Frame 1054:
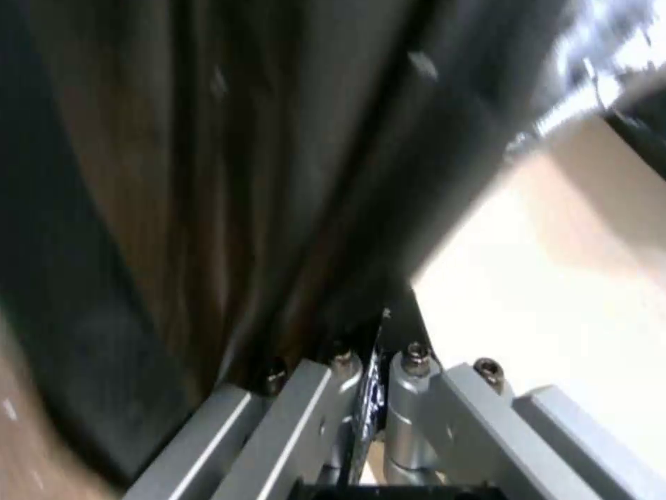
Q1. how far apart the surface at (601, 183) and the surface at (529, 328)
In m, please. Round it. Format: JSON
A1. {"value_m": 0.17}

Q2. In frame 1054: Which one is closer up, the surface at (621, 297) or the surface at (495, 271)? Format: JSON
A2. {"value": "surface at (621, 297)"}

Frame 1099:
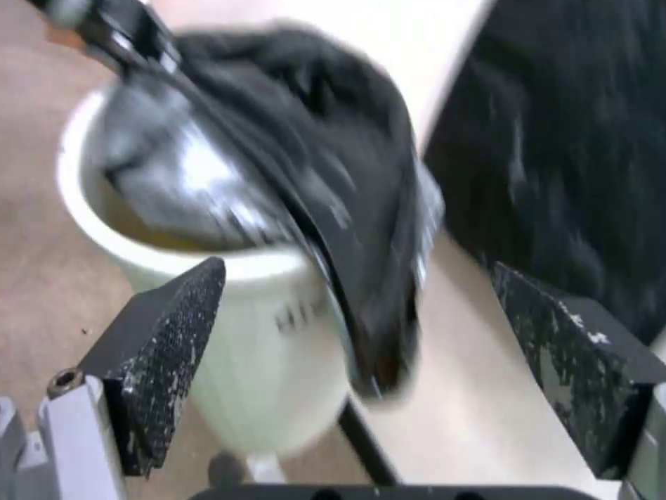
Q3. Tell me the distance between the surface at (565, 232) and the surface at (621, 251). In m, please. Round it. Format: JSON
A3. {"value_m": 0.05}

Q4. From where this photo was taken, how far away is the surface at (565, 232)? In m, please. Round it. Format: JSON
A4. {"value_m": 0.38}

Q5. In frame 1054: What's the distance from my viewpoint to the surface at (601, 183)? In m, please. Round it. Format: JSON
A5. {"value_m": 0.37}

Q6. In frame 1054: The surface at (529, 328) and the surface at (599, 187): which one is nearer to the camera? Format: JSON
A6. {"value": "surface at (599, 187)"}

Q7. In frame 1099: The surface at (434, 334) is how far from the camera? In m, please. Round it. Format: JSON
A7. {"value_m": 0.58}

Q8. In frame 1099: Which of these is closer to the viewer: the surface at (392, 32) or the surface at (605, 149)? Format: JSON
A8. {"value": "surface at (605, 149)"}

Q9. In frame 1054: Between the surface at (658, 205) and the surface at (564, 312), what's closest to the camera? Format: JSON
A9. {"value": "surface at (658, 205)"}

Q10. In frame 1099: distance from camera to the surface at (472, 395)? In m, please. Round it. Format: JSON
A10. {"value_m": 0.54}

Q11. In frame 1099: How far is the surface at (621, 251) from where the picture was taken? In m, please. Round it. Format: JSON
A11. {"value_m": 0.34}

